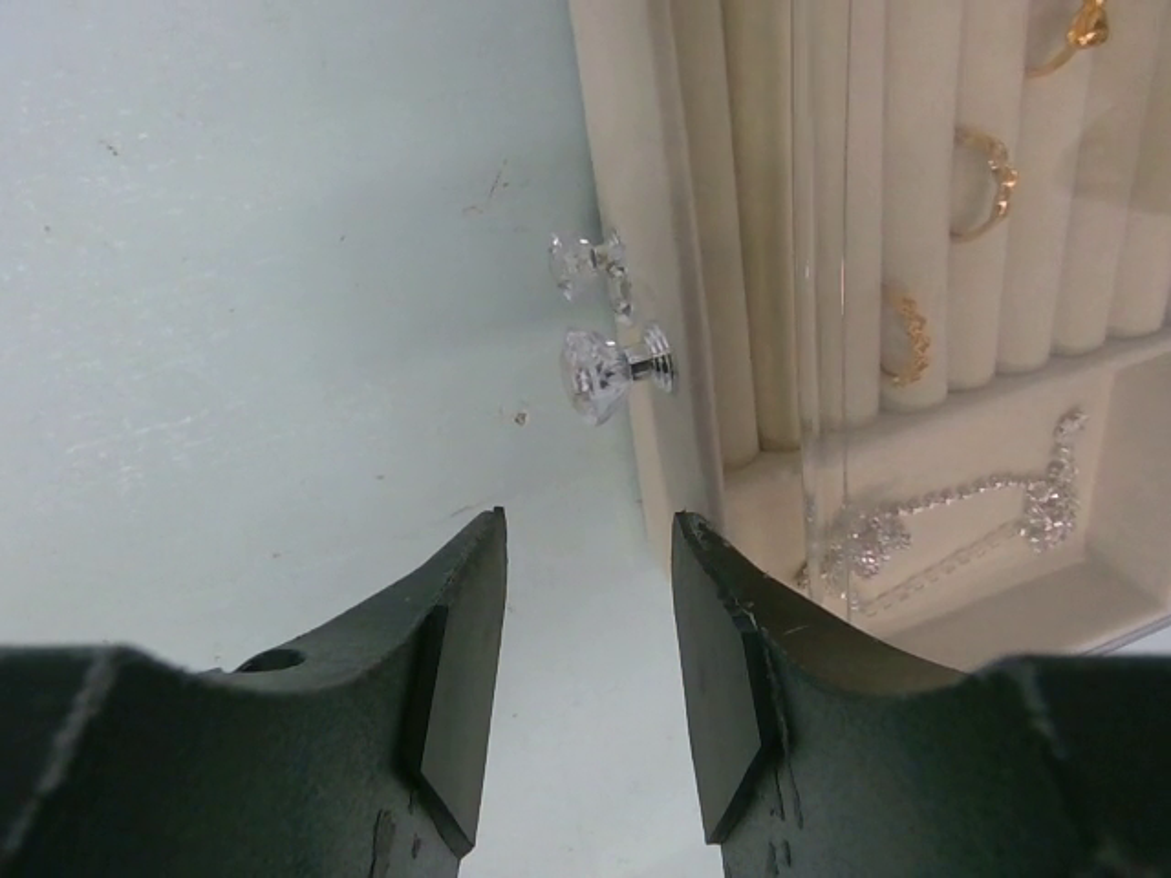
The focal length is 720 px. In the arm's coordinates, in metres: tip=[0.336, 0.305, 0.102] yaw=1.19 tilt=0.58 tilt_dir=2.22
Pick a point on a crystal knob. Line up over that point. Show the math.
Crystal knob: at (579, 264)
Where the gripper would land: (506, 401)
Gap right in the image: about 0.024 m
Gap up in the image: about 0.040 m
Image right, in the arm's axes = (cos(yaw), sin(yaw)) = (cos(1.19), sin(1.19)) = (0.372, 0.928)
Image up, in the arm's axes = (-sin(yaw), cos(yaw)) = (-0.928, 0.372)
Move = gap right * image right + gap up * image up = 0.024 * (0.372, 0.928) + 0.040 * (-0.928, 0.372) = (-0.028, 0.037) m
Goal = tip + move = (0.336, 0.305) + (-0.028, 0.037) = (0.308, 0.342) m
Distance to move = sqrt((-0.028)^2 + 0.037^2) = 0.046 m
Already lined up (within 0.02 m)? 0.046 >= 0.02, so no
